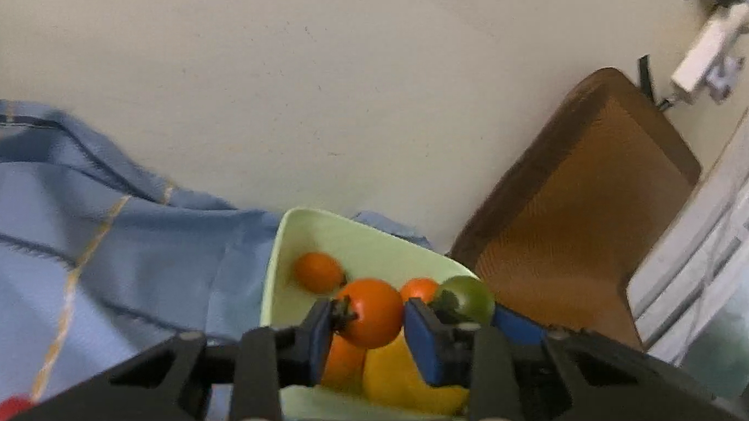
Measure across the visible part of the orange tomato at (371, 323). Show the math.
Physical size: about 2.7 cm
Opposite edges: (368, 278), (373, 348)
Size in pixels = sqrt((373 - 368)^2 + (348 - 278)^2) = 70 px
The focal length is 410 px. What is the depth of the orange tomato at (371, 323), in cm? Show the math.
Depth = focal length * physical size / size in pixels = 410 * 2.7 / 70 = 15.8 cm
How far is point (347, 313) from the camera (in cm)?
14.9
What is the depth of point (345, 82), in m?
0.279
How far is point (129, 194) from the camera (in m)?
0.258
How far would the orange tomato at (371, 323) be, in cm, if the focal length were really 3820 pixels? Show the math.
Depth = focal length * physical size / size in pixels = 3820 * 2.7 / 70 = 147.3 cm
